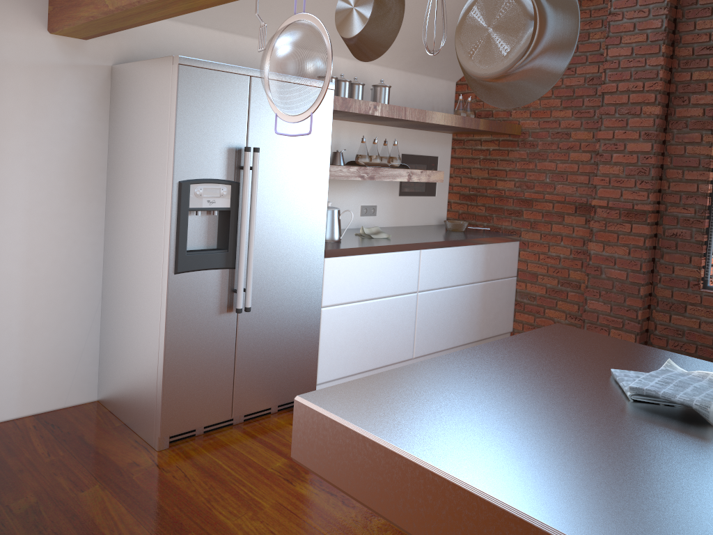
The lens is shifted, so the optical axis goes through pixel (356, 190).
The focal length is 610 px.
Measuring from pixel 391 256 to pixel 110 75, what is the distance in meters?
1.87

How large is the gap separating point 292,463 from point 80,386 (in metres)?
1.26

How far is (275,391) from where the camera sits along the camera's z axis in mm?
3171

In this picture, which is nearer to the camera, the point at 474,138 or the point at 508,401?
the point at 508,401

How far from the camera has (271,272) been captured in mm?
3095

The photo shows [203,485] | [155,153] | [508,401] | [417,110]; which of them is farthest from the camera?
[417,110]

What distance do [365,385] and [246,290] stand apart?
1763mm

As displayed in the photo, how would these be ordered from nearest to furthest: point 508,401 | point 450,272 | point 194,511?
point 508,401 < point 194,511 < point 450,272

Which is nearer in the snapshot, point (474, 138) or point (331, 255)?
point (331, 255)

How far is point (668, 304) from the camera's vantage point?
394cm

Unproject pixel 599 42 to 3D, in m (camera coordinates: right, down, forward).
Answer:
(1.70, -1.04, 4.29)

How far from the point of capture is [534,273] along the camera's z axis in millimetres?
4635

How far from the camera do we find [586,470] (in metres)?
0.96

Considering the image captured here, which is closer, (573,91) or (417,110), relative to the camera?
(417,110)

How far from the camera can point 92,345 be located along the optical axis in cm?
322

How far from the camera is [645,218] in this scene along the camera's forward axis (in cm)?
392

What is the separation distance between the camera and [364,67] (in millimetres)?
4420

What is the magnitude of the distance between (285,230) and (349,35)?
1937 millimetres

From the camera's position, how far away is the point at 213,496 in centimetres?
243

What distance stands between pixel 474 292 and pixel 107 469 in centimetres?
263

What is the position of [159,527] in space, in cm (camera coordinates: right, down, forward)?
(-71, 122, 221)

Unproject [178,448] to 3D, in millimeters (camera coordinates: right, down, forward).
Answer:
(-814, 1179, 2803)

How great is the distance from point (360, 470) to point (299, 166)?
2.21 meters
